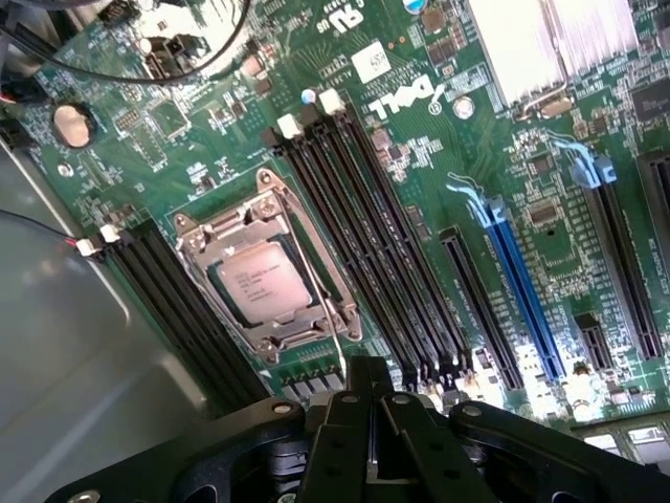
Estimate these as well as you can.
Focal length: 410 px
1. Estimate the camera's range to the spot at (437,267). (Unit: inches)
7.8 inches
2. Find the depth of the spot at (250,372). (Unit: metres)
0.253 metres
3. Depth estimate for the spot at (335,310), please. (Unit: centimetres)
21.4 centimetres
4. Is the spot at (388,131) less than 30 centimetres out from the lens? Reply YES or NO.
YES
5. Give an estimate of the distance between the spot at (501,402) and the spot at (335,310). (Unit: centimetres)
10.5 centimetres
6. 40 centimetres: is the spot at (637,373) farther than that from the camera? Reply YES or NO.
NO
